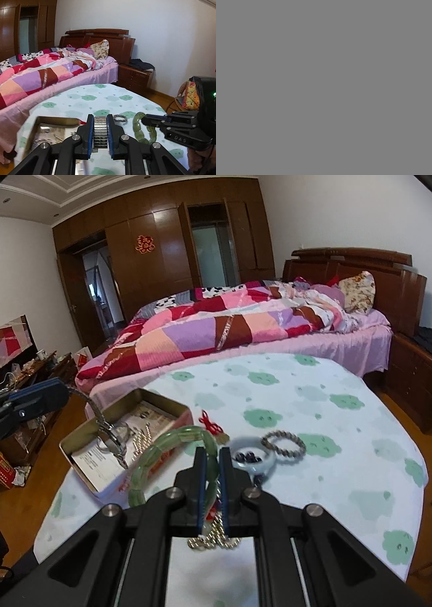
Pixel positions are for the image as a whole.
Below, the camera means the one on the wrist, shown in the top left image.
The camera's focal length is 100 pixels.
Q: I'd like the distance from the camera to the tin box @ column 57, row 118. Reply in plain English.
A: Close to 29.3cm.
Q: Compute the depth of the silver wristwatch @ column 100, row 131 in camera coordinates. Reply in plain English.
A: Depth: 10.2cm.
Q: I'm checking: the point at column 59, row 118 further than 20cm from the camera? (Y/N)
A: Y.
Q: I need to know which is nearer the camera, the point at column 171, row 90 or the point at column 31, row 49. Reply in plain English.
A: The point at column 171, row 90, it seems.
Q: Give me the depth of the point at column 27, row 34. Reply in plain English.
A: Its depth is about 254.1cm.
